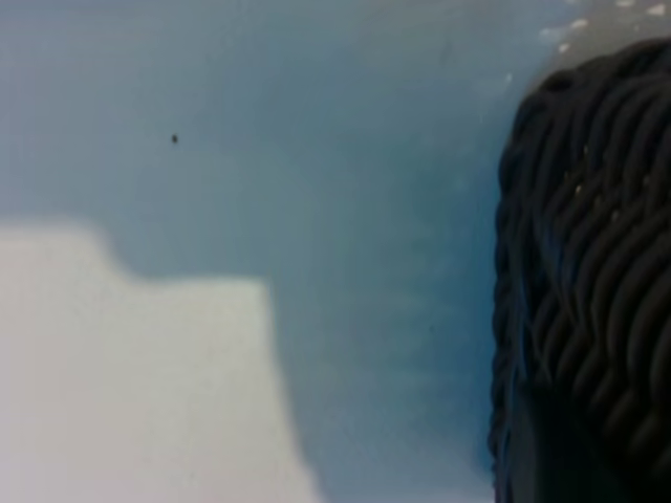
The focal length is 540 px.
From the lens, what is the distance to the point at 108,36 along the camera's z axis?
103 millimetres

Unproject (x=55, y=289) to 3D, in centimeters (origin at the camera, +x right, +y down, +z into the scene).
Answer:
(-6.5, 1.2, 12.3)

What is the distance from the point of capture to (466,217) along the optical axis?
15.3 centimetres

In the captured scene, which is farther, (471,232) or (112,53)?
(471,232)

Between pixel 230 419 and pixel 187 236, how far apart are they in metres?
0.06

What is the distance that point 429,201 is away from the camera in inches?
5.77

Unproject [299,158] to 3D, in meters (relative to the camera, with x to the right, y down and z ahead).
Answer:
(-0.010, -0.019, 0.129)

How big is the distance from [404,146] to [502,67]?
31mm

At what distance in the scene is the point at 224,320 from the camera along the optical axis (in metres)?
0.14

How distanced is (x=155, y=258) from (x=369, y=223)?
5.4cm

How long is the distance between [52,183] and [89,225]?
0.01m

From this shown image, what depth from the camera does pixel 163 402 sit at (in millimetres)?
150

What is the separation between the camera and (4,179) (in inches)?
4.29

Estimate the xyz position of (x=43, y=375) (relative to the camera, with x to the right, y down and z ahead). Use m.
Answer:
(-0.073, 0.034, 0.134)

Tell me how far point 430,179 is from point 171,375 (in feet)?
0.29

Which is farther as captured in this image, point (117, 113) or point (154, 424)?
point (154, 424)

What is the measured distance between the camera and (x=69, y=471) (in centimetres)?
15.1

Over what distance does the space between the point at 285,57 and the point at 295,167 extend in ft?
0.08

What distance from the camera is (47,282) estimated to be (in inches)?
4.80

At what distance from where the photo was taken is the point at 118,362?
139 mm

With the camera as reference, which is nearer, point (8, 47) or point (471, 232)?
point (8, 47)
